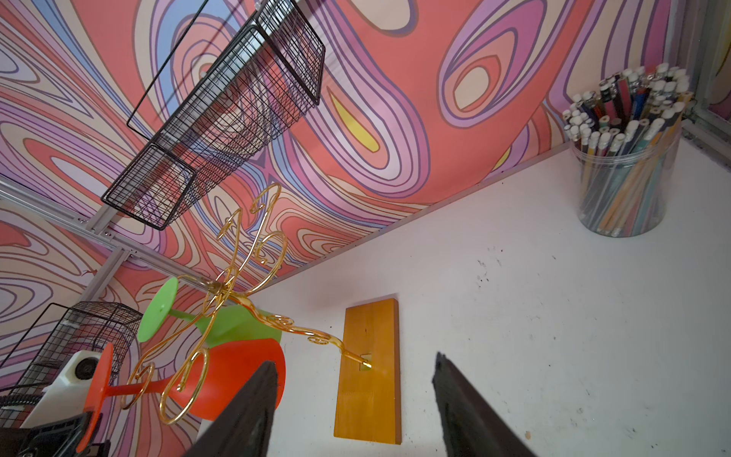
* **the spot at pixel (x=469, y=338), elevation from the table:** 0 centimetres
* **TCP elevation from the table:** 35 centimetres
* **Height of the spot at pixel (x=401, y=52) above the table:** 29 centimetres
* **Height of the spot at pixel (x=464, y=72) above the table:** 21 centimetres
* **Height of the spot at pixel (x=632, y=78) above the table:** 18 centimetres
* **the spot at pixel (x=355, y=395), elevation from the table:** 2 centimetres
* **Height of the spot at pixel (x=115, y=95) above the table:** 55 centimetres
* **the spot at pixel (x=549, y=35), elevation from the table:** 18 centimetres
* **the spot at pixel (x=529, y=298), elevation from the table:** 0 centimetres
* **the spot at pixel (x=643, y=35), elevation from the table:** 10 centimetres
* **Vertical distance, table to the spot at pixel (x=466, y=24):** 26 centimetres
